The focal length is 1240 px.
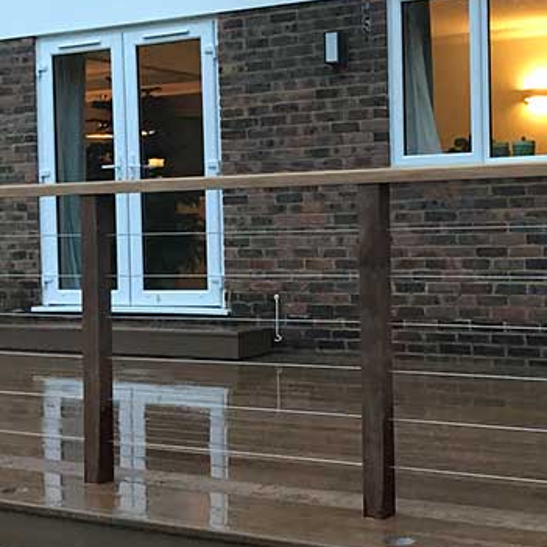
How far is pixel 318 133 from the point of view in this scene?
731cm

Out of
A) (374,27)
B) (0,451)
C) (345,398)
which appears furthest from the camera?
(374,27)

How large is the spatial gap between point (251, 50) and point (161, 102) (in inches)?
32.8

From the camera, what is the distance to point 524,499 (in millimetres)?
3794

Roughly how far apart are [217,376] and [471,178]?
11.8 ft

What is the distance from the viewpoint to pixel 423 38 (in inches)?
276

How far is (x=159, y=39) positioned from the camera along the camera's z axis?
8.04m

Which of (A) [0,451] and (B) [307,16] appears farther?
(B) [307,16]

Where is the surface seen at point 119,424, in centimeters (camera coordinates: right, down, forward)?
(-67, 65, 542)

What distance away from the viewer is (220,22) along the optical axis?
7698mm

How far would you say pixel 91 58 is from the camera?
27.6 feet

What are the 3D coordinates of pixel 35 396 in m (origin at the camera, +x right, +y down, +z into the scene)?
(-1.19, 0.61, 6.28)

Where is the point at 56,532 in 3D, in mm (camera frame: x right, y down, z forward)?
(-684, 818, 3987)

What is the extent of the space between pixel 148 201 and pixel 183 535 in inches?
187

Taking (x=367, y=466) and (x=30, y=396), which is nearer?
(x=367, y=466)

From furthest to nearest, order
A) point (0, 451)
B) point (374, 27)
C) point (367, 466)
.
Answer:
point (374, 27), point (0, 451), point (367, 466)

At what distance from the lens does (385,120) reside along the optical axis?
23.2 feet

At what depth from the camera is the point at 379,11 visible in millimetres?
7042

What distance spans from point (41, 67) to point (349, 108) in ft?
8.12

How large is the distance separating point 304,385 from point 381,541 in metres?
2.87

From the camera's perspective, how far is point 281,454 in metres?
4.59

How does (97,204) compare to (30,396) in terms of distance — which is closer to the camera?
(97,204)

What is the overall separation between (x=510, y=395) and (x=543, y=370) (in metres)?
0.87
